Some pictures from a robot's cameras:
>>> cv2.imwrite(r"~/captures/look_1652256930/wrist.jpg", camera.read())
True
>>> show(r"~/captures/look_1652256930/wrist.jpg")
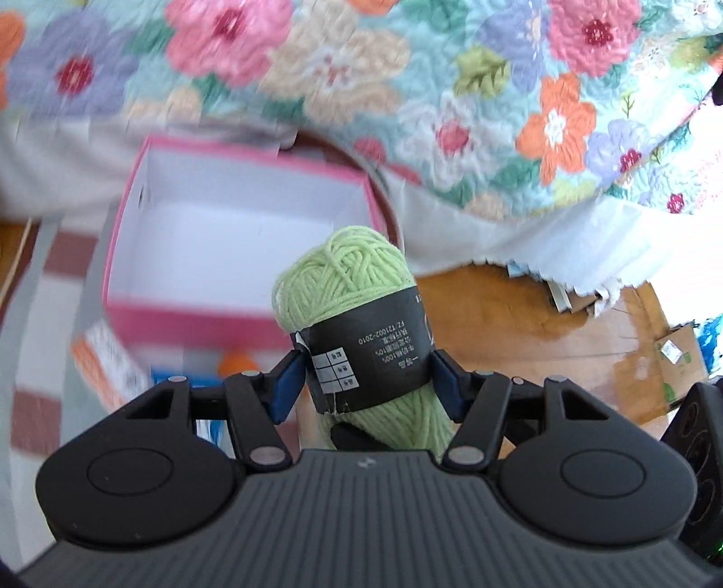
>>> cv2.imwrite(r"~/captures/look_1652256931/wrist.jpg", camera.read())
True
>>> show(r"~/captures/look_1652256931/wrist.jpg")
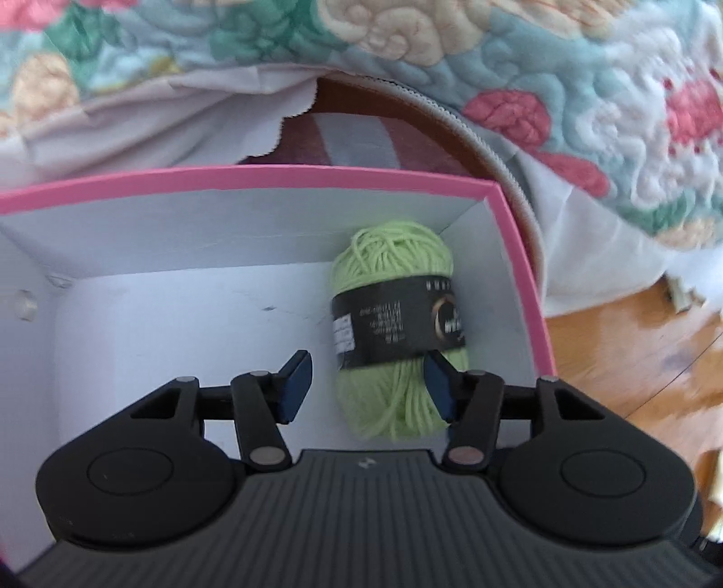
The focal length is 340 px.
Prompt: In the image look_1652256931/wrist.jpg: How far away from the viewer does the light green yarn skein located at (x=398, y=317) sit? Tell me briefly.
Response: It's 17.1 centimetres away.

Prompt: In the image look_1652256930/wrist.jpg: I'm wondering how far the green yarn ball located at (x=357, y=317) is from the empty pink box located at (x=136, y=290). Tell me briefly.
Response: Estimated: 32.4 centimetres.

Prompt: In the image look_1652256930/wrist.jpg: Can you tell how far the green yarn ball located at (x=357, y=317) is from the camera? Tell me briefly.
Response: Roughly 12.3 centimetres from the viewpoint.

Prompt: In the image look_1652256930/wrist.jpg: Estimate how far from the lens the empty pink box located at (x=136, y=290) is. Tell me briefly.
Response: Estimated at 32.2 centimetres.

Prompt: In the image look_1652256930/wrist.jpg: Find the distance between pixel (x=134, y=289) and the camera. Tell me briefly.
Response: 32.1 centimetres from the camera.

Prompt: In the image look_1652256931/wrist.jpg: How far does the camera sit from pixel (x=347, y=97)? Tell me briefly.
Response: Looks like 18.3 centimetres.

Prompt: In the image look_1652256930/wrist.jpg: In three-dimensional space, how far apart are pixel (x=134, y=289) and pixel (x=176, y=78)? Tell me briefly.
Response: That's roughly 25.5 centimetres.

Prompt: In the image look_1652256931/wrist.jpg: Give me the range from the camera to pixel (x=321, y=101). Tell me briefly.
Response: 19.7 centimetres from the camera.

